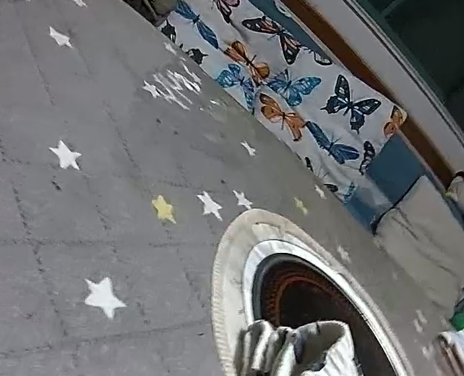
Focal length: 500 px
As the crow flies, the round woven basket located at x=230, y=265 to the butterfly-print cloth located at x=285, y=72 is 1.6 m.
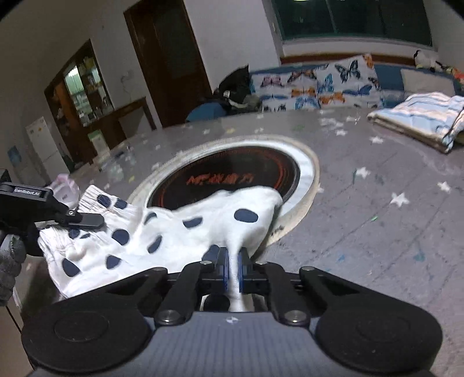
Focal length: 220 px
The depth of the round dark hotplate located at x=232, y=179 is 0.3 m.
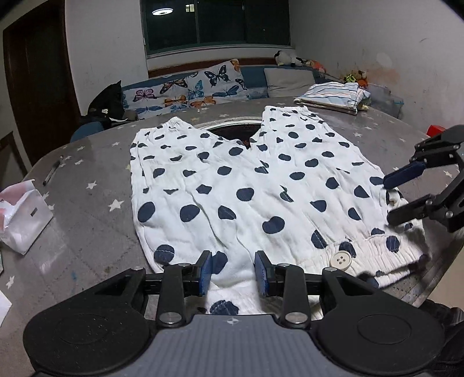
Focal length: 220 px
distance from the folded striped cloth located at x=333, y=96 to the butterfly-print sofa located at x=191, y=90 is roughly 1.4 m
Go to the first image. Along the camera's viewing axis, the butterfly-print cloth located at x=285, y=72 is 1.8 m out.
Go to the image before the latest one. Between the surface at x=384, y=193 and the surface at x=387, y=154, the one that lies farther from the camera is the surface at x=387, y=154.
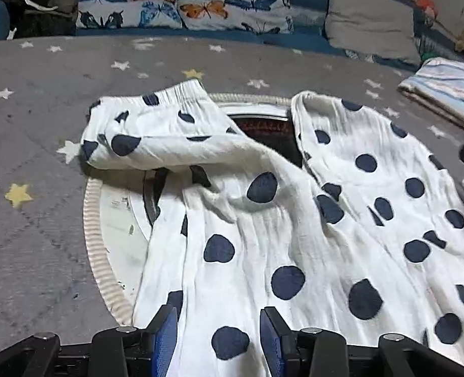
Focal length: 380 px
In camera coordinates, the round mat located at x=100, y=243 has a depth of 0.2 m.
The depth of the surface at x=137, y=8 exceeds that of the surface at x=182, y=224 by 1.2 m.
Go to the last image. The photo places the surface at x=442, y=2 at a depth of 1.9 m.
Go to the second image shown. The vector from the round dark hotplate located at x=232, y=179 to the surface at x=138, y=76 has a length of 2.6 m.
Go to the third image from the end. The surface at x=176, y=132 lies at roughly 0.6 m from the camera.
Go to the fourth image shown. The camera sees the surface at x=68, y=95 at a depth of 0.3 m.
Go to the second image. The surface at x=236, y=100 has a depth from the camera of 1.5 m.
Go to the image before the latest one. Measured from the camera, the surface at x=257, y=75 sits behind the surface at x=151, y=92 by 0.3 m.
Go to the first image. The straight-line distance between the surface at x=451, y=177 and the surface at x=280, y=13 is 1.2 m.
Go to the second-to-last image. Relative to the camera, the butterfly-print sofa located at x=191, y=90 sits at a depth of 1.6 m.
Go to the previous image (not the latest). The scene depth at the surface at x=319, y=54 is 1.9 m.
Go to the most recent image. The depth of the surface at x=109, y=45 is 0.4 m.
